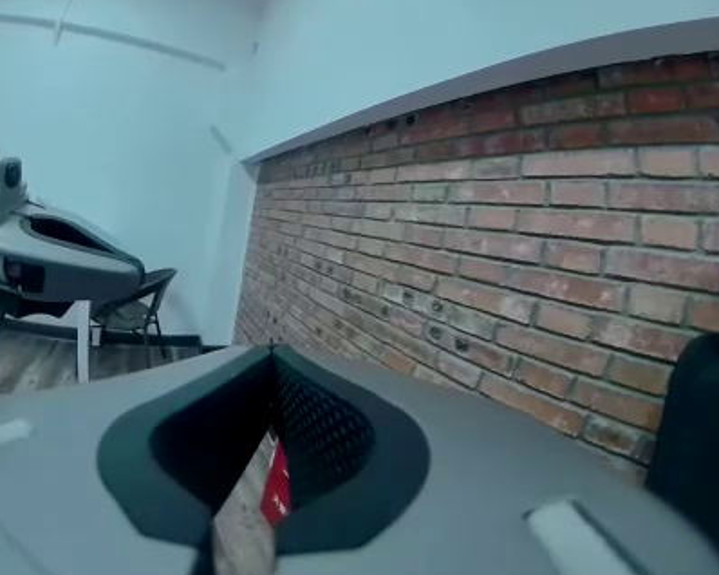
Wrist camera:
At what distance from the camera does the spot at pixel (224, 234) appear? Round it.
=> about 163 cm
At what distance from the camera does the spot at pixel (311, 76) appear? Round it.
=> about 89 cm
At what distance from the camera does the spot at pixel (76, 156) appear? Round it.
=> about 92 cm
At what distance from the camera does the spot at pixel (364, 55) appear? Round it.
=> about 67 cm
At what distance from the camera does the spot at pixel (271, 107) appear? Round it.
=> about 117 cm
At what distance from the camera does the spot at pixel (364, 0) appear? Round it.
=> about 64 cm
